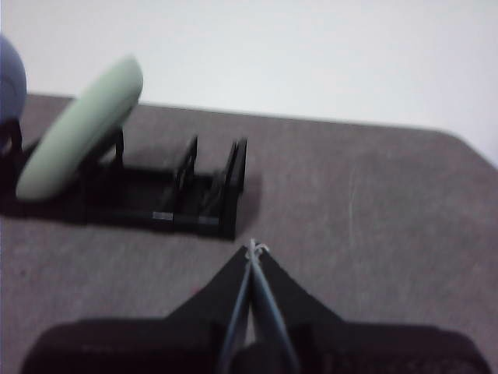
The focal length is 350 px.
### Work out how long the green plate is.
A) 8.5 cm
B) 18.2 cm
B

